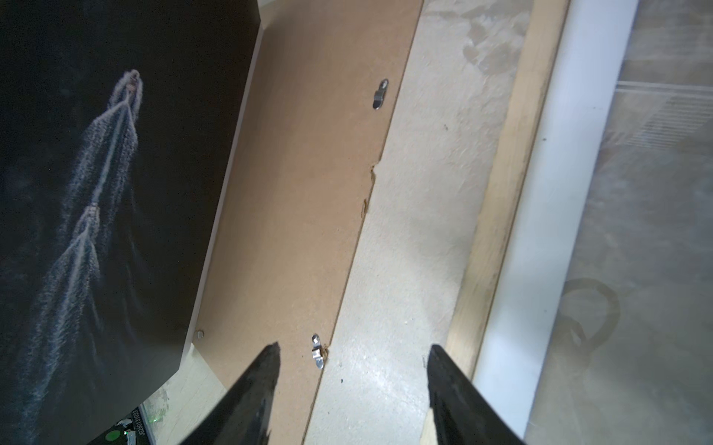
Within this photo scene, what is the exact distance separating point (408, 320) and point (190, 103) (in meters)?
0.26

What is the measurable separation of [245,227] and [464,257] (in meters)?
0.23

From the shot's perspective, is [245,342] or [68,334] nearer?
[68,334]

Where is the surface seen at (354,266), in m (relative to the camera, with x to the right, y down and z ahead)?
(0.001, 0.033, 0.192)

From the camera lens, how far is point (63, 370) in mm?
185

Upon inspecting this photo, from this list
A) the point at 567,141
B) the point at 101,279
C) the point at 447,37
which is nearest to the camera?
the point at 567,141

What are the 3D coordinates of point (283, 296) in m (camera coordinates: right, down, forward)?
(-0.064, 0.066, 0.231)

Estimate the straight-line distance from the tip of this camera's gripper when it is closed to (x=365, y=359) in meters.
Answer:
0.09

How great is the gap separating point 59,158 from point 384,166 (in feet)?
0.70

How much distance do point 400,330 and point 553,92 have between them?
150 mm

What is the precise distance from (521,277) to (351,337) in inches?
4.62

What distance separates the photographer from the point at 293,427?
204mm

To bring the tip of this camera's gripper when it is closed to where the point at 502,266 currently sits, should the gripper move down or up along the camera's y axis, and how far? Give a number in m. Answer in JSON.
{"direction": "up", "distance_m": 0.027}

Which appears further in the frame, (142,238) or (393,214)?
(142,238)

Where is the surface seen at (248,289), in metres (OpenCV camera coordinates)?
(-0.109, 0.068, 0.263)

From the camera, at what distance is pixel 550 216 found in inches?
5.01

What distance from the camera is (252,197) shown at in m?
0.28

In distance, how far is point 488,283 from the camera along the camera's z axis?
12.4cm

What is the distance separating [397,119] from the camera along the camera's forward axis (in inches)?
7.40

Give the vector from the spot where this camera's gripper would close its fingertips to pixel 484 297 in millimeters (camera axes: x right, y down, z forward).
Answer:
(67, -14, 30)

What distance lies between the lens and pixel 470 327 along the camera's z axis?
0.12m

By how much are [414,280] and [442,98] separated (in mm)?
116

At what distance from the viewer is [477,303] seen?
0.412 ft

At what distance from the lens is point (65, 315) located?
18.0 centimetres

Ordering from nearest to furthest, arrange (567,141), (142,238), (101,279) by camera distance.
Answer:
(567,141) < (101,279) < (142,238)

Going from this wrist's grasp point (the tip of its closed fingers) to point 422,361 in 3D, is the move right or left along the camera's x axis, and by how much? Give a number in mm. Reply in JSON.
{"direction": "right", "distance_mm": 44}

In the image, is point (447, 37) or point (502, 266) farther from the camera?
point (447, 37)
